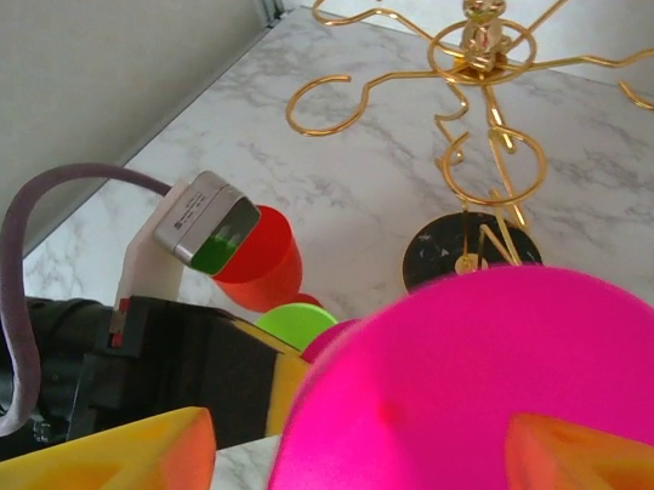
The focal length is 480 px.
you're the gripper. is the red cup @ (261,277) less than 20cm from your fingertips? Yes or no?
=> no
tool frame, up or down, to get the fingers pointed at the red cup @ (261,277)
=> down
